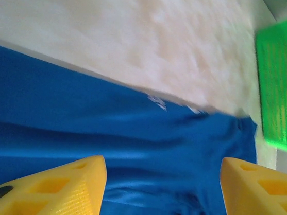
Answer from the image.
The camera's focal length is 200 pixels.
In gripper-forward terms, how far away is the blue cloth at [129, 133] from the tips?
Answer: around 3.8 inches
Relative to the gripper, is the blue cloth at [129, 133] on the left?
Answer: yes
